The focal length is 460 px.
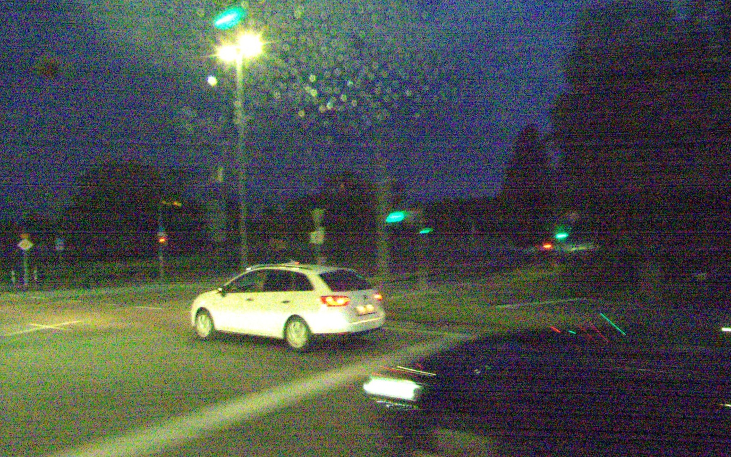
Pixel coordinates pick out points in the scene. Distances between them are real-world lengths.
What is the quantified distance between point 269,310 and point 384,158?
592 centimetres

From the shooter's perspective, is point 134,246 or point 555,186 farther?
point 134,246

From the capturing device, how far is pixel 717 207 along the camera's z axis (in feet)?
58.1

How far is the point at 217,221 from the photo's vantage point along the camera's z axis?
38.0 metres

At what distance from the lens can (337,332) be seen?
7328mm

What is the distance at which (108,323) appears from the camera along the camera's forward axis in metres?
11.8

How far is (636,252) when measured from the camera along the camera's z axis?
24179mm

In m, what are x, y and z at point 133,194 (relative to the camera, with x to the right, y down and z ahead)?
(-24.86, -3.47, 52.34)

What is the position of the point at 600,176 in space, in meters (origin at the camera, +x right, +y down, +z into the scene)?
(11.34, -2.39, 21.69)

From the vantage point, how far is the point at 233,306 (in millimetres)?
8657

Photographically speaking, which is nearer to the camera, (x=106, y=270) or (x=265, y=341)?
(x=265, y=341)

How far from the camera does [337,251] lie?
5582 centimetres

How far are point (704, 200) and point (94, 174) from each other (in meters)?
49.3

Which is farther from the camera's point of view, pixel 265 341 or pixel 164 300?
pixel 164 300

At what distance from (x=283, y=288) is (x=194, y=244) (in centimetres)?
4501

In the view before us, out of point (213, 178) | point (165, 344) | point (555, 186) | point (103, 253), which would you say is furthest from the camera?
point (103, 253)

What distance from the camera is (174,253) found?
156 ft

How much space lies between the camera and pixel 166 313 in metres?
13.9

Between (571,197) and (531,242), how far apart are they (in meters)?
10.5

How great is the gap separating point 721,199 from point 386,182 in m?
14.0

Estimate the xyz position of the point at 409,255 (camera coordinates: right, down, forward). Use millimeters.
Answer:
(5729, 3435, 60051)

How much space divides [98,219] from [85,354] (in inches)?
1765

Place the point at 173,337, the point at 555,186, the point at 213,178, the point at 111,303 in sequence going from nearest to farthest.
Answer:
1. the point at 173,337
2. the point at 111,303
3. the point at 555,186
4. the point at 213,178
